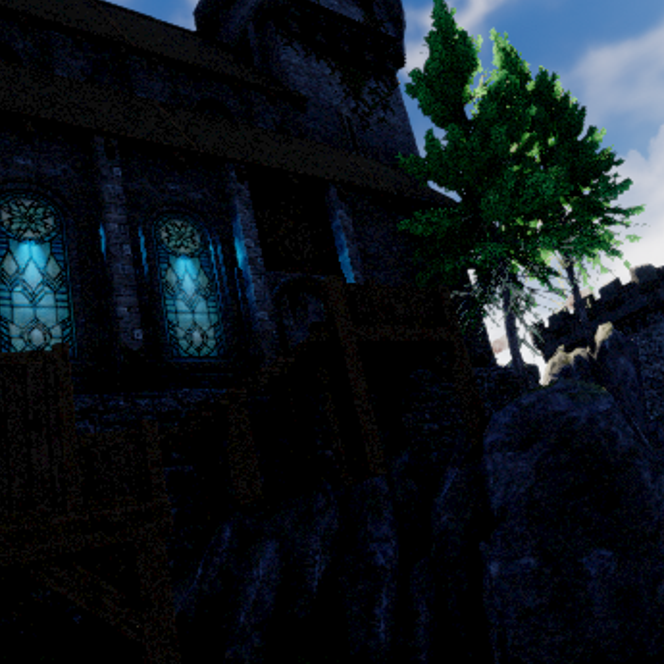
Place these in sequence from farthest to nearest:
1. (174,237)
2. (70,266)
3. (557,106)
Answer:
(557,106) → (174,237) → (70,266)

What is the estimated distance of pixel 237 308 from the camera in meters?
15.2

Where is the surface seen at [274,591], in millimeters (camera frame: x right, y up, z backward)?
(-881, -4340, -10576)

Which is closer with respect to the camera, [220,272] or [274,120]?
[220,272]

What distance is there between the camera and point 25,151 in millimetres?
14253

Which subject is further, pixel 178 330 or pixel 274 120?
pixel 274 120

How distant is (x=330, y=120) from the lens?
24489mm

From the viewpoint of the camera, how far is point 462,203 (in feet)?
59.6

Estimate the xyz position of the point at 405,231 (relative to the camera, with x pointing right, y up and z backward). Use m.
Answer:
(2.41, 3.17, -19.42)

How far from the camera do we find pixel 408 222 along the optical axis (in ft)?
54.3

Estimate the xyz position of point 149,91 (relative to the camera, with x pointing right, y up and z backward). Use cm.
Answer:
(-537, 736, -2029)

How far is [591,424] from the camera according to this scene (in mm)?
12144

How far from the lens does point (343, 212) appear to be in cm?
1771

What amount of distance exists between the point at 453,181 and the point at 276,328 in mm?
6439

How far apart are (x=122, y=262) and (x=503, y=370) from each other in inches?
432

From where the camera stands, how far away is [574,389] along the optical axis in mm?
12890

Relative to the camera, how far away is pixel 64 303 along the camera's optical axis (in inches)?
526

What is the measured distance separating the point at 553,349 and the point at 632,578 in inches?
1476

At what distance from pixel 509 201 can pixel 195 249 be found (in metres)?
7.75

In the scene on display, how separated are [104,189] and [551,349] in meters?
39.7

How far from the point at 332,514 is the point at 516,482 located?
12.4 ft

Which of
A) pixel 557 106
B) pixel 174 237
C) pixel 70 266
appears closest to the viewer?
pixel 70 266
